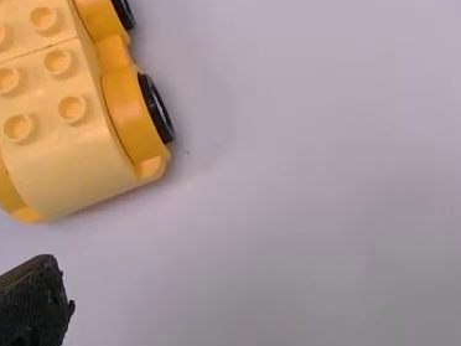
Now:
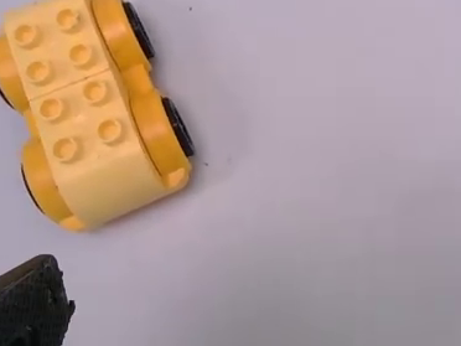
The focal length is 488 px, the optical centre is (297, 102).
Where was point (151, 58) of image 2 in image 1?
[131, 30]
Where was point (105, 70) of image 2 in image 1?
[72, 38]
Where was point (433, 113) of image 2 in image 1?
[445, 106]
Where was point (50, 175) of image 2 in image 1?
[0, 158]
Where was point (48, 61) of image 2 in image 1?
[5, 24]
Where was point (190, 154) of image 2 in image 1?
[168, 140]
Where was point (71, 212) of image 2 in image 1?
[24, 201]
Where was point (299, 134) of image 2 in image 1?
[294, 123]
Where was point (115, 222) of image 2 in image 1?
[80, 214]
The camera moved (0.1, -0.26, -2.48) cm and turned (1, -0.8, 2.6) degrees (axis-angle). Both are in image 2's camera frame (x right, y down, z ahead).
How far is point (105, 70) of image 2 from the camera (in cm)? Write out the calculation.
In image 1: (72, 38)
Lens distortion: small
With the camera's turn undone = (72, 38) rotated by (-1, 0.8, -2.6) degrees = (78, 57)
Disparity in x = 78 - 105 = -27 px
Pixels from centre = 78 - 297 = -219 px
Depth = (focal length * move right - pixels from centre * move ahead) / disparity = (488 * 0.1 - (-219) * (-2.48)) / (-27) = (48.8 - 543.12) / (-27) = -494.32 / (-27) = 18.3 cm
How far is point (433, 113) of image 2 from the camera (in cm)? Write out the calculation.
In image 1: (445, 106)
Lens distortion: small
With the camera's turn undone = (445, 106) rotated by (-1, 0.8, -2.6) degrees = (453, 108)
Disparity in x = 453 - 433 = 20 px
Pixels from centre = 453 - 297 = 156 px
Depth = (focal length * move right - pixels from centre * move ahead) / disparity = (488 * 0.1 - 156 * (-2.48)) / 20 = (48.8 - (-386.88)) / 20 = 435.68 / 20 = 21.8 cm
